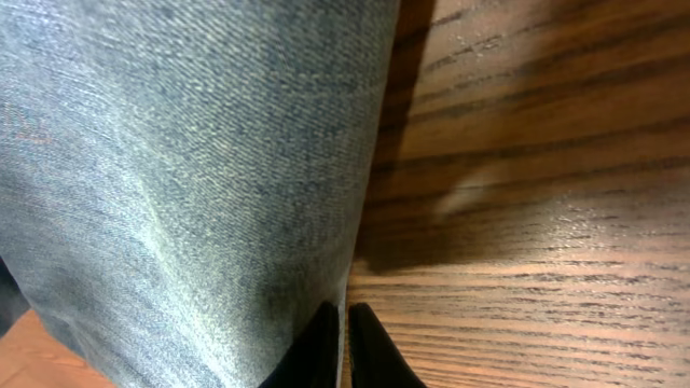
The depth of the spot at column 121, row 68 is 9 centimetres.
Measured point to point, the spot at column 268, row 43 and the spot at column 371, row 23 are 2 centimetres apart.
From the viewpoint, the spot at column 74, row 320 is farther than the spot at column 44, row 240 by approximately 3 centimetres.
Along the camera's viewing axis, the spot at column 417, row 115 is 7 centimetres out.
